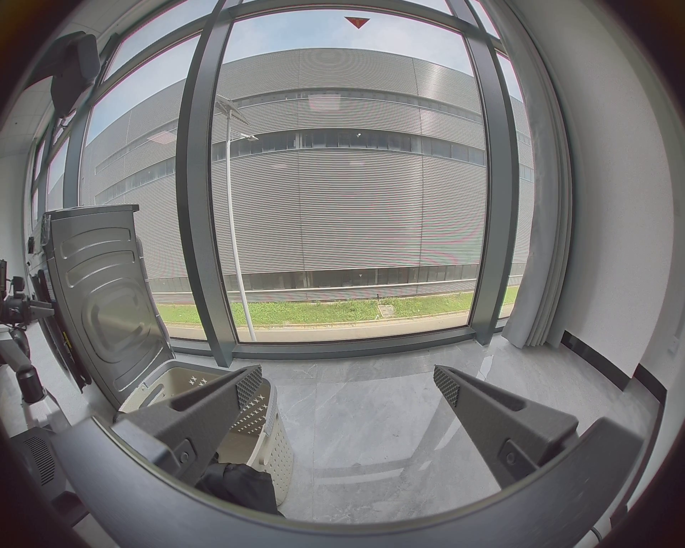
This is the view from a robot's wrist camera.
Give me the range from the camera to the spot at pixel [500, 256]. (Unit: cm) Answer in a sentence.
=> The distance between the lens and the spot at pixel [500, 256] is 77.2 centimetres.
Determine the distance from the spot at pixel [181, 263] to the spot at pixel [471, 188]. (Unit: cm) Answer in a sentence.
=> From the spot at pixel [181, 263] to the spot at pixel [471, 188] it is 153.9 centimetres.
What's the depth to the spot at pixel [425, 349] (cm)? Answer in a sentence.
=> The spot at pixel [425, 349] has a depth from the camera of 92.7 centimetres.
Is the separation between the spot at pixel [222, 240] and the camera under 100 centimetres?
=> yes
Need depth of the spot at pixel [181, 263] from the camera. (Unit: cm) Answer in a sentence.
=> The camera sees the spot at pixel [181, 263] at a depth of 76.3 centimetres.
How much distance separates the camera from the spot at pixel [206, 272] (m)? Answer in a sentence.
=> From where the picture was taken, the spot at pixel [206, 272] is about 0.696 metres away.
